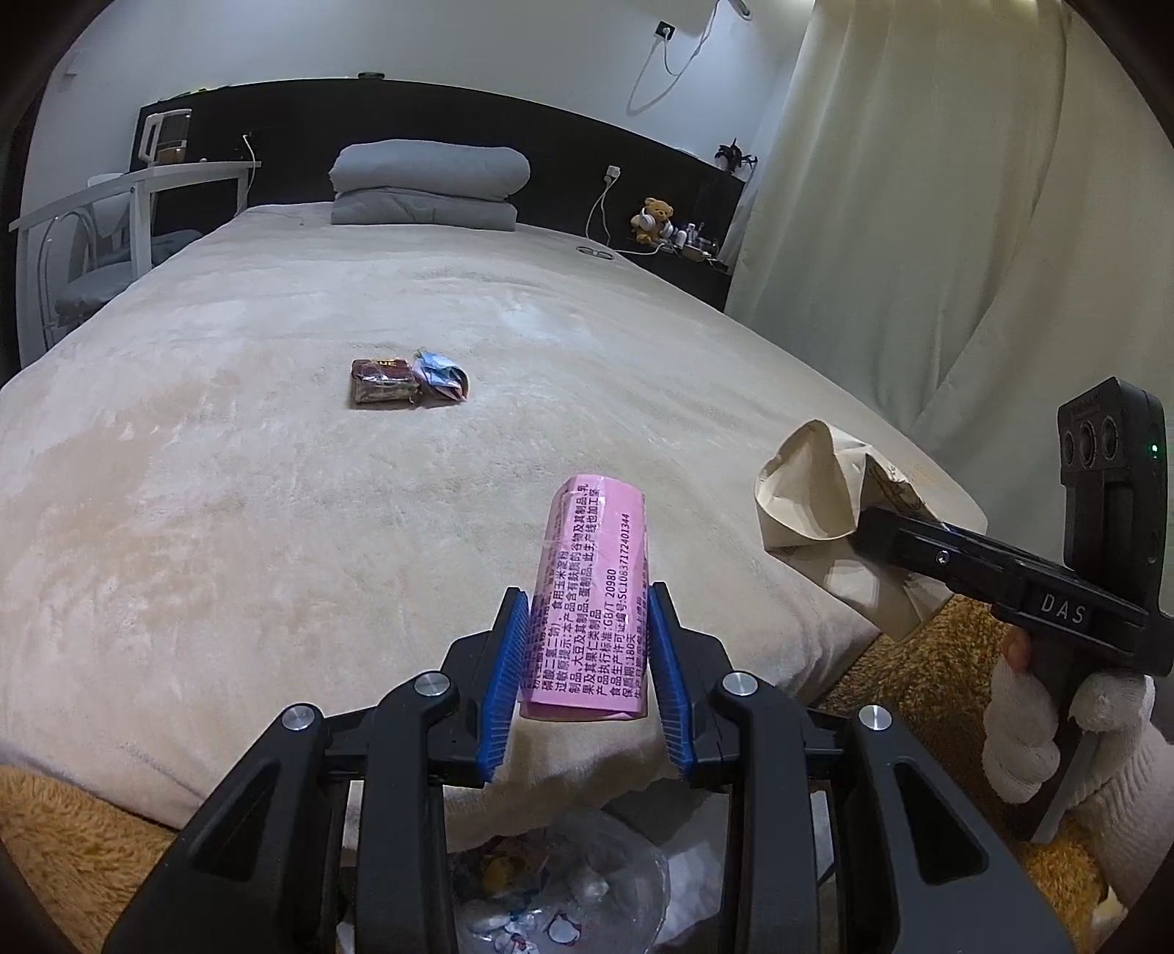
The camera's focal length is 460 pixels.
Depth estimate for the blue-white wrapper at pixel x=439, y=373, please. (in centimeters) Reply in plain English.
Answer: The blue-white wrapper at pixel x=439, y=373 is at a depth of 33.7 cm.
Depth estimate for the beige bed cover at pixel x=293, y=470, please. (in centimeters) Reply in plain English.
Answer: The beige bed cover at pixel x=293, y=470 is at a depth of 24.8 cm.
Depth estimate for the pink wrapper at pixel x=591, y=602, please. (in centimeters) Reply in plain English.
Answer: The pink wrapper at pixel x=591, y=602 is at a depth of 10.2 cm.
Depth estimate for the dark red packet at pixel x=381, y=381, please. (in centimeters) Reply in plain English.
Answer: The dark red packet at pixel x=381, y=381 is at a depth of 31.4 cm.
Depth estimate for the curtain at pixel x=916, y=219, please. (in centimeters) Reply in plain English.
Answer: The curtain at pixel x=916, y=219 is at a depth of 103.5 cm.
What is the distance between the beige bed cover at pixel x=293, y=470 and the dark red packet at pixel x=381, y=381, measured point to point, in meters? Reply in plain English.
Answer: The dark red packet at pixel x=381, y=381 lies at a distance from the beige bed cover at pixel x=293, y=470 of about 0.102 m.
